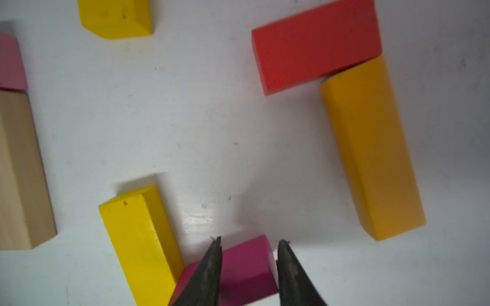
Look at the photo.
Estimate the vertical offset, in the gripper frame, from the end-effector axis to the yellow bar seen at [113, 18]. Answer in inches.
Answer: up: 4.2 inches
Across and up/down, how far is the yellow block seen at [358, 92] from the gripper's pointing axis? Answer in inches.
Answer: right: 2.1 inches and up: 2.9 inches
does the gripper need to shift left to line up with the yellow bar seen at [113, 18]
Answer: yes
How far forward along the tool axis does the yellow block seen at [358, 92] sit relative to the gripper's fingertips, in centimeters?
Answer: 3.0 centimeters
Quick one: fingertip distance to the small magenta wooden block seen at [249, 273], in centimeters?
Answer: 1.0 centimeters
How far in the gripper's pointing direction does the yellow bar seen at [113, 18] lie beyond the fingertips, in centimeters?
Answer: 4.2 centimeters
